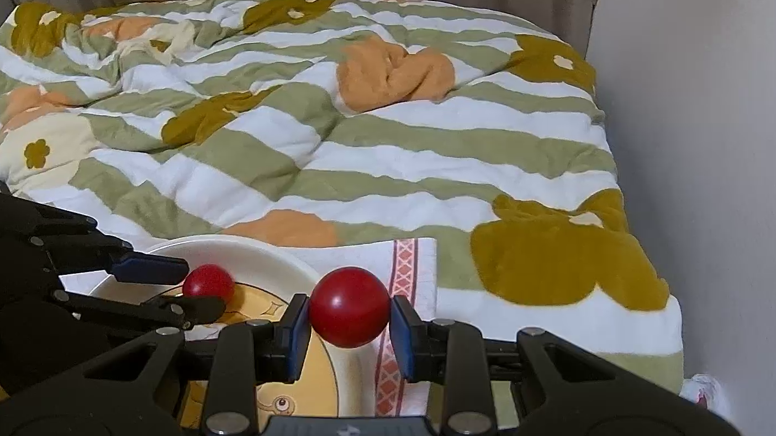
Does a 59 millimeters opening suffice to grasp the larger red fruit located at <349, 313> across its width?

Yes

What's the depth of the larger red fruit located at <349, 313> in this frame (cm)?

13.2

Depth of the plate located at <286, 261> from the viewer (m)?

0.242

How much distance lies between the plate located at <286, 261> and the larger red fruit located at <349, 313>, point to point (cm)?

11.6

